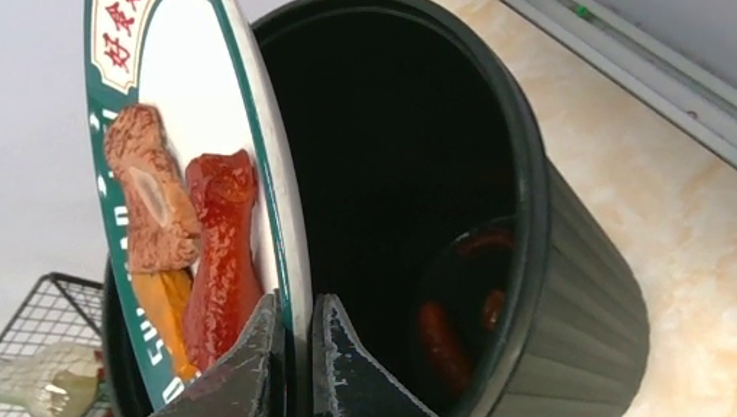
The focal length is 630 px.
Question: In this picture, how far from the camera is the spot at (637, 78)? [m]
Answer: 0.496 metres

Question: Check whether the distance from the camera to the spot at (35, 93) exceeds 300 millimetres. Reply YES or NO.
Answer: YES

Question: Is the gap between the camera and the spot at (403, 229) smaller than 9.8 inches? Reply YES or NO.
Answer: NO

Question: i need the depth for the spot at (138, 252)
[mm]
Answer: 232 millimetres

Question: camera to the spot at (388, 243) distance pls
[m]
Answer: 0.476 metres

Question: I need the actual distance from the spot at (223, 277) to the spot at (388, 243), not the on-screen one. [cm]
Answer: 30.7 centimetres

